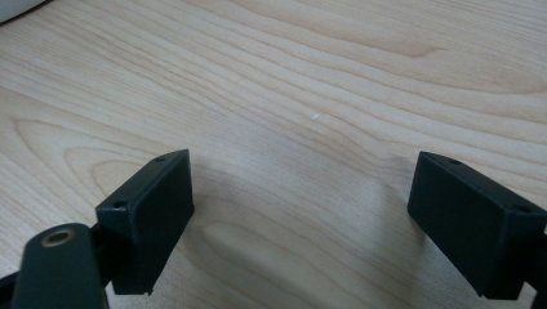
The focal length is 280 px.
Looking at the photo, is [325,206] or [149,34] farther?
[149,34]

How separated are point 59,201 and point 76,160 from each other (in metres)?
0.018

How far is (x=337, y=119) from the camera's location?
0.128 meters

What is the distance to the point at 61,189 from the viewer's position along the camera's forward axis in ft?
0.374

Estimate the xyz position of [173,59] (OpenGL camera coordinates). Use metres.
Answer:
(-0.051, 0.049, -0.143)

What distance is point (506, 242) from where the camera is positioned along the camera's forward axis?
61 millimetres

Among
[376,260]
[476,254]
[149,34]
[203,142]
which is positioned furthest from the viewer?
[149,34]

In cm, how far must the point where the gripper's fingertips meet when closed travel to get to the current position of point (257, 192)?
1.8

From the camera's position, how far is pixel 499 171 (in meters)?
0.116

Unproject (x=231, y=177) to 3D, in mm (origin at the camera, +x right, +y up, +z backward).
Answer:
(-17, -9, -116)

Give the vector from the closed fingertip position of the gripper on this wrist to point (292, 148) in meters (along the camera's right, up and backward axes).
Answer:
(-0.001, 0.009, -0.009)

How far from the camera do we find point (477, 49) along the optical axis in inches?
5.73

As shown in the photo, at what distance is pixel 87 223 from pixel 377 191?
0.115 metres

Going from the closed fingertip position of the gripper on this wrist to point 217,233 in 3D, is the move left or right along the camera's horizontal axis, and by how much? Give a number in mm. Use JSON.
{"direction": "left", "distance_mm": 30}

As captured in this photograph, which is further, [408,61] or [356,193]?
[408,61]

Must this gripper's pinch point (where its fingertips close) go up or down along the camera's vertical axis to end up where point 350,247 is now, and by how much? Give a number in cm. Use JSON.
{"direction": "down", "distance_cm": 2.8}

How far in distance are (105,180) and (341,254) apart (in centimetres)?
9.9

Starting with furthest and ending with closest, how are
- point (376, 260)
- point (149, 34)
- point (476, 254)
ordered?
1. point (149, 34)
2. point (376, 260)
3. point (476, 254)

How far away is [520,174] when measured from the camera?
0.380 feet

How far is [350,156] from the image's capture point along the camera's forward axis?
0.120 metres

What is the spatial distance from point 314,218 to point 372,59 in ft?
0.288

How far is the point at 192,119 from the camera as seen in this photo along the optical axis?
0.420ft

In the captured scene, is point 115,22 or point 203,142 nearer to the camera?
point 203,142

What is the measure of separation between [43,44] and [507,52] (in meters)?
0.245

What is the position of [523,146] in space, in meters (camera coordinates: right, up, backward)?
(0.109, 0.004, -0.121)

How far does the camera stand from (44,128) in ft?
0.415

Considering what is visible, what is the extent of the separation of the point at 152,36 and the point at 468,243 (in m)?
0.164
